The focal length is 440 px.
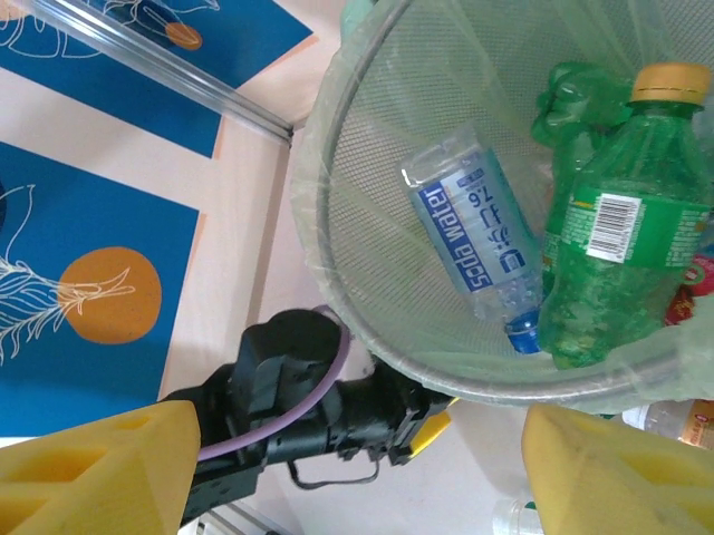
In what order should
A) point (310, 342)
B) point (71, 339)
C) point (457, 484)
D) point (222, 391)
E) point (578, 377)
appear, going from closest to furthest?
point (578, 377)
point (310, 342)
point (222, 391)
point (457, 484)
point (71, 339)

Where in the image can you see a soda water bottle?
(474, 234)

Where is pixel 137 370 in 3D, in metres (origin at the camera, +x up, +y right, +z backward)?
(-0.175, -0.369, -0.740)

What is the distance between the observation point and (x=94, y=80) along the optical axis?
72.3cm

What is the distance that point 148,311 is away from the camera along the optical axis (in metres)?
0.76

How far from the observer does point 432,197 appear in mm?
269

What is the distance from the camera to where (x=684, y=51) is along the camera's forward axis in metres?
0.28

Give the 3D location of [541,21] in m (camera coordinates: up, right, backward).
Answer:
(0.162, 0.123, -0.285)

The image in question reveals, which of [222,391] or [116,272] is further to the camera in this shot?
[116,272]

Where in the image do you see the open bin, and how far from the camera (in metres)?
(336, 167), 0.290 metres

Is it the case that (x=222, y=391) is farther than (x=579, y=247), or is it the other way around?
(x=222, y=391)

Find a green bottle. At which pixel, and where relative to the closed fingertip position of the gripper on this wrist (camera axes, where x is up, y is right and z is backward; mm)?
[614, 251], offset (42, 125, -118)

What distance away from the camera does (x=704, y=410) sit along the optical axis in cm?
29.4

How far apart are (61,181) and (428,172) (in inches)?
26.01

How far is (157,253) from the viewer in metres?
0.78

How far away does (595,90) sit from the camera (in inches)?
11.63

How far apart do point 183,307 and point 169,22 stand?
0.48 m

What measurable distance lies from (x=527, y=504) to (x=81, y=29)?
0.90 meters

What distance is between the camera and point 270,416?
0.30 m

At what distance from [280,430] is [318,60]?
646 millimetres
